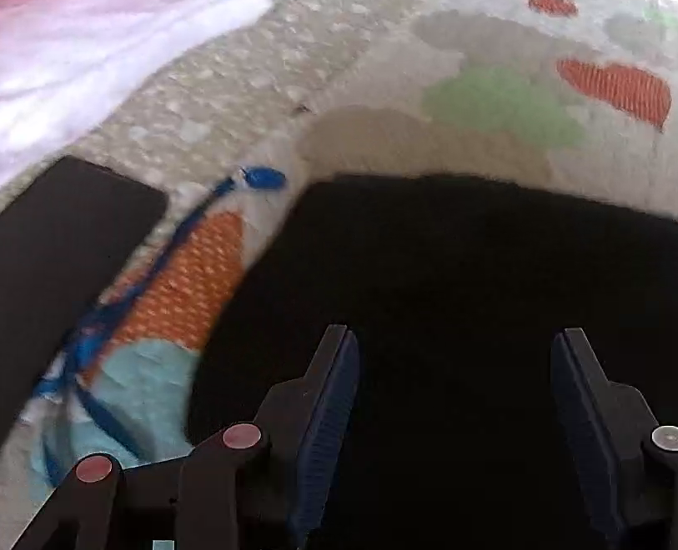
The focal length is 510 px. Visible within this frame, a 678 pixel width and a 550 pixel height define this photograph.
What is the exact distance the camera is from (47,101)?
282mm

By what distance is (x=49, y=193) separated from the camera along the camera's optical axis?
222mm

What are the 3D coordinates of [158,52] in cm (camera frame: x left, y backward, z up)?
(13.0, -31.3, 14.4)

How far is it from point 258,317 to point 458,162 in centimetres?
13.7

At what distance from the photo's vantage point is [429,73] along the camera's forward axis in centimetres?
30.2

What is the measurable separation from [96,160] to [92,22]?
20.5 cm

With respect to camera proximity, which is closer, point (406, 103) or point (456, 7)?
point (406, 103)

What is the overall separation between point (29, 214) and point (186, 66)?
0.476 feet

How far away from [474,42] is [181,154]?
222mm

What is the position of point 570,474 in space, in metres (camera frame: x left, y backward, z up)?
(-0.064, -0.132, -0.061)

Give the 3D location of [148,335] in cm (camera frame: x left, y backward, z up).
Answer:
(7.2, -18.2, -2.3)

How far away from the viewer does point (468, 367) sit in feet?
0.51

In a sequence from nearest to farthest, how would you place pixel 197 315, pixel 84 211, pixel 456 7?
pixel 197 315 → pixel 84 211 → pixel 456 7

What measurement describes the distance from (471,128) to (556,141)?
50 millimetres

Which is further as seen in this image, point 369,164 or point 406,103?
point 406,103

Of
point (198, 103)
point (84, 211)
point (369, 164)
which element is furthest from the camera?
point (198, 103)

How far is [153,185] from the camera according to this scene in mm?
238

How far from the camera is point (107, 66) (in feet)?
1.00

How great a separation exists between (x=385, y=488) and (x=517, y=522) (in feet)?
0.13

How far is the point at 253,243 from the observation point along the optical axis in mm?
214

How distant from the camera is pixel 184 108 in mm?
274

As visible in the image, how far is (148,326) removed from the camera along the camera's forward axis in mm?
185

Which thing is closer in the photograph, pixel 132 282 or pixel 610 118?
pixel 132 282
